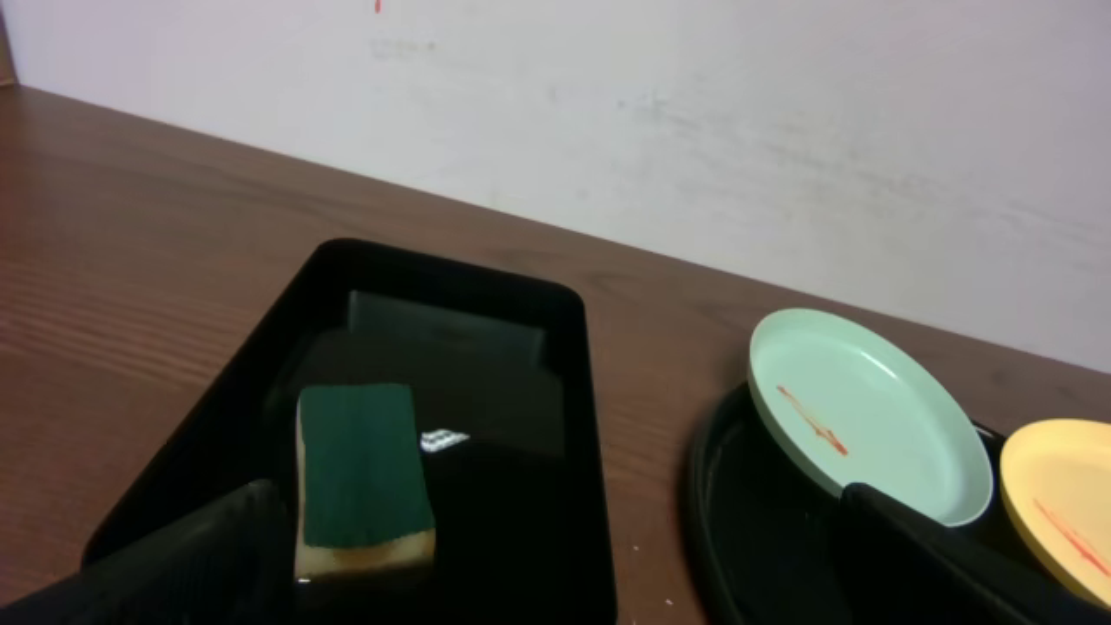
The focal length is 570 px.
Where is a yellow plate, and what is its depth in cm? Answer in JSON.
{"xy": [1054, 466], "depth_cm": 41.9}
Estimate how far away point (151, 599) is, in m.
0.064
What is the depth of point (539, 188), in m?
0.598
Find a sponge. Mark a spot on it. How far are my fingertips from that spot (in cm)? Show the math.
Where the fingertips would meet: pixel (553, 512), depth ≈ 9.5 cm
Sponge: pixel (365, 519), depth ≈ 25.3 cm
Forward = object depth - fingertip depth = 25.3 - 9.5 = 15.8 cm
Right of the fingertips ≈ -8.7 cm
Down from the fingertips ≈ 5.9 cm
Straight-line distance = √(forward² + right² + down²) = √(15.8² + (-8.7)² + 5.9²) = 19.0 cm
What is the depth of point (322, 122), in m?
0.578
